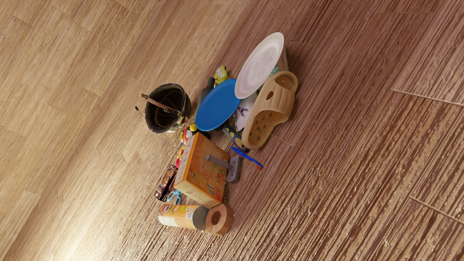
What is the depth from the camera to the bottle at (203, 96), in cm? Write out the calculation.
Edges: (214, 78), (196, 110)
Physical size across the view ≈ 14.5 cm
Size in the image = √((214 - 196)² + (110 - 78)²) = 37 px
Focal length ≈ 330 px
Distance from the camera = focal length × physical size / size in the image = 330 × 14.5 / 37 = 129.3 cm
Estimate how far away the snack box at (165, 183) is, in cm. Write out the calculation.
Edges: (172, 164), (158, 200)
Physical size across the view ≈ 15.2 cm
Size in the image = √((172 - 158)² + (200 - 164)²) = 39 px
Distance from the camera = focal length × physical size / size in the image = 330 × 15.2 / 39 = 128.6 cm
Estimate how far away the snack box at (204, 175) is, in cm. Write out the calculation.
Edges: (213, 143), (195, 201)
Physical size across the view ≈ 19.2 cm
Size in the image = √((213 - 195)² + (201 - 143)²) = 61 px
Distance from the camera = focal length × physical size / size in the image = 330 × 19.2 / 61 = 103.9 cm
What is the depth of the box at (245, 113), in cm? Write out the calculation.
Edges: (254, 92), (237, 132)
Physical size across the view ≈ 14.8 cm
Size in the image = √((254 - 237)² + (132 - 92)²) = 43 px
Distance from the camera = focal length × physical size / size in the image = 330 × 14.8 / 43 = 113.6 cm
